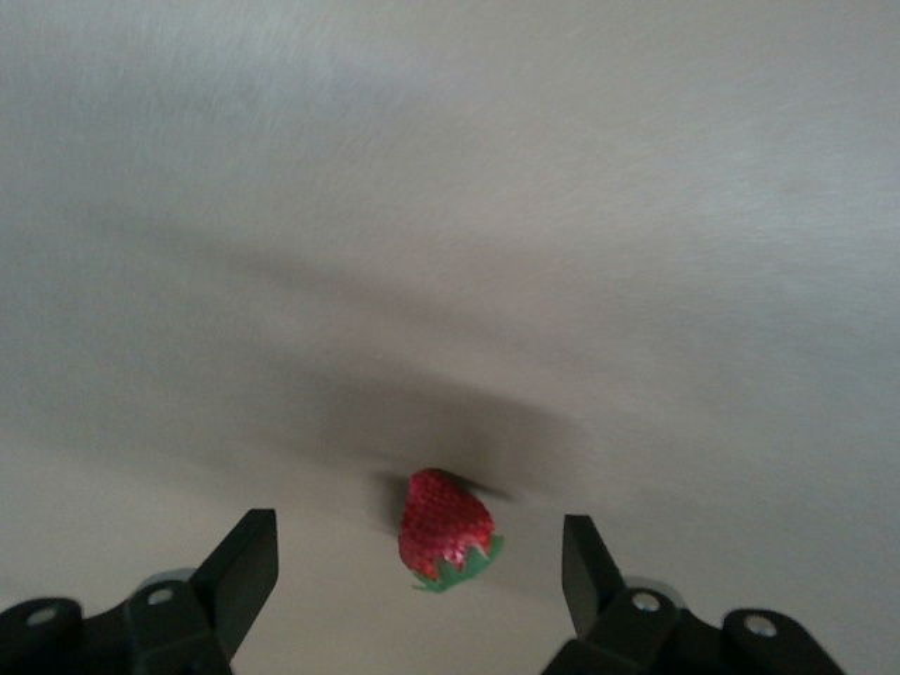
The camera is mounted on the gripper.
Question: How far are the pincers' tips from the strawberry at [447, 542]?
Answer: 9 mm

